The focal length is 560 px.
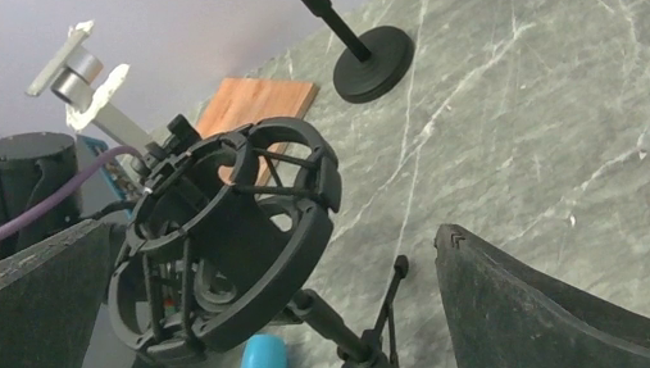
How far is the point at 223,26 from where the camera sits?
818 mm

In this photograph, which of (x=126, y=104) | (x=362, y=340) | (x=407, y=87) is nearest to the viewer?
(x=362, y=340)

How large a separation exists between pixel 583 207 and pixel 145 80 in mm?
703

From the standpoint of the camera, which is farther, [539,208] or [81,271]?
[539,208]

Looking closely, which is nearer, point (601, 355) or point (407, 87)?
point (601, 355)

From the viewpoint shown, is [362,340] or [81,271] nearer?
[81,271]

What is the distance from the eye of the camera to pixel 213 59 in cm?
87.0

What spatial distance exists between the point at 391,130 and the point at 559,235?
228 mm

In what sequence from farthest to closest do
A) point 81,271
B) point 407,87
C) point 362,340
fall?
point 407,87, point 362,340, point 81,271

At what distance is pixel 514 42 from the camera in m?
0.580

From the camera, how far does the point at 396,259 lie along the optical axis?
522 mm

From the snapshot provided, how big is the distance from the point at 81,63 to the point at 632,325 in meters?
0.650

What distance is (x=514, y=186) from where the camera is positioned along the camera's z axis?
50.0 centimetres

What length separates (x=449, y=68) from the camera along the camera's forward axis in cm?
61.9

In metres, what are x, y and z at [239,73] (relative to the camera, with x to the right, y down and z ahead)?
(-0.141, -0.179, 0.890)

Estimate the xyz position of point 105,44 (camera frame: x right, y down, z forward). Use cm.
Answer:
(-34.5, -21.9, 84.4)

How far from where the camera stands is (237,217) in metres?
0.366

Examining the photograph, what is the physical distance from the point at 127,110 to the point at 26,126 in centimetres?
20.6

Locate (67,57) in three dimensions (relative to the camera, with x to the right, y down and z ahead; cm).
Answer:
(-29.4, -14.5, 61.0)

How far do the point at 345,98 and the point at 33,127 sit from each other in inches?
25.22

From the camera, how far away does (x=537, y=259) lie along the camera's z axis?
17.96 inches

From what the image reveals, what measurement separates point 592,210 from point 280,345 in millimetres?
301

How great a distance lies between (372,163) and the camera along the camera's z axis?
0.619 m
